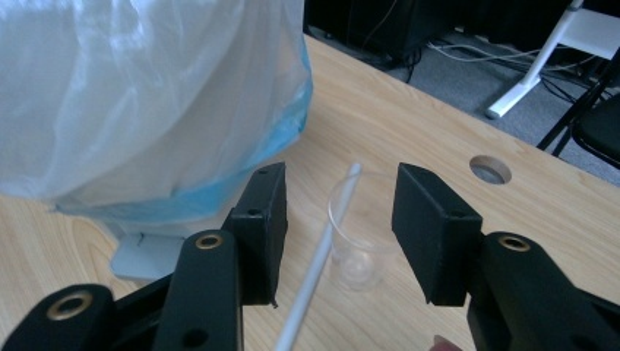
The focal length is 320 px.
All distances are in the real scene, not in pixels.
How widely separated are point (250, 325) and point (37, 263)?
8.23 inches

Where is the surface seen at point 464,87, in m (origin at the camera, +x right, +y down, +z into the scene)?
(0.793, -0.451, 1.622)

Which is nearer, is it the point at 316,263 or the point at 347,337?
the point at 347,337

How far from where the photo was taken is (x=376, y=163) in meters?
0.393

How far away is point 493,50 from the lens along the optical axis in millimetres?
1868

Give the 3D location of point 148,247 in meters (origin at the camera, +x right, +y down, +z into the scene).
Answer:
(-0.140, 0.063, 0.274)

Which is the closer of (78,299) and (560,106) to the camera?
(78,299)

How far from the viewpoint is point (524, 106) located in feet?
5.001

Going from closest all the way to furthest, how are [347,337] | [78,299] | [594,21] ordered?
[78,299]
[347,337]
[594,21]

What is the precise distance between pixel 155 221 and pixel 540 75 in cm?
206.4

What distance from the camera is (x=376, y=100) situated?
0.483 m

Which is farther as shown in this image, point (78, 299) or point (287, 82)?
point (287, 82)

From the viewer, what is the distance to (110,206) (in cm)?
21.6

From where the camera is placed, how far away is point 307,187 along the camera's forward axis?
14.26 inches

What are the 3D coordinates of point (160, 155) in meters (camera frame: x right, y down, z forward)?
(-0.080, -0.010, 0.169)

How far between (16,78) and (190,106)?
6.3 centimetres

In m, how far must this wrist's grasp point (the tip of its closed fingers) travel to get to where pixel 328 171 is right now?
0.268

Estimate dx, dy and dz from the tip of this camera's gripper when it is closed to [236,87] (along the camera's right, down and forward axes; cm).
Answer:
(-4.9, -5.5, 6.1)

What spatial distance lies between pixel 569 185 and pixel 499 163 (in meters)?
0.079

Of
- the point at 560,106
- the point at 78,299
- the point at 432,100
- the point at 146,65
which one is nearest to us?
the point at 78,299

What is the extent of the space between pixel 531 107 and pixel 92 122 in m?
1.834

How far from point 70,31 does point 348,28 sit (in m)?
1.682

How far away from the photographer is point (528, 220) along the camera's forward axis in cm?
34.3

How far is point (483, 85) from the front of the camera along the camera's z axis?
1633 mm

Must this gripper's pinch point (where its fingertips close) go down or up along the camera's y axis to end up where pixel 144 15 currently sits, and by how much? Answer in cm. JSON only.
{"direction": "up", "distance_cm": 6.6}

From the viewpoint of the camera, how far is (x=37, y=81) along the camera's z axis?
120mm

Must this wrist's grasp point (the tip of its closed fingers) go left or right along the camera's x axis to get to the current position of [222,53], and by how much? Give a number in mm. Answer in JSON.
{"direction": "left", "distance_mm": 50}
